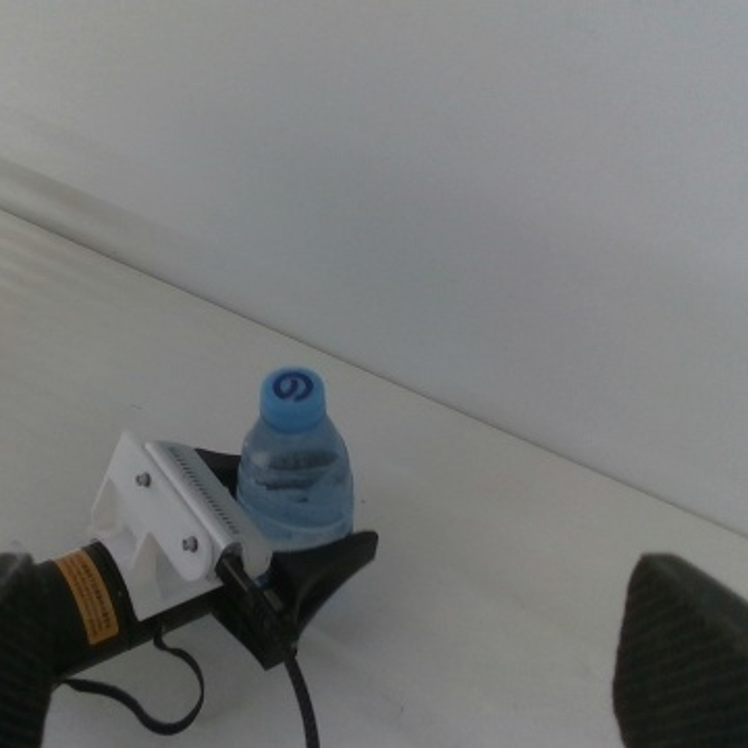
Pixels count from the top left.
### how far ahead of the gripper tips is the bottle @ <294, 474> along its axis
(in inches) Reply in plain English.
The bottle @ <294, 474>: 12.1 inches.

### How far apart sideways are the gripper tips and the bottle @ <294, 474>, and in what direction in inches? Reply in plain English.
Probably 0.1 inches left.

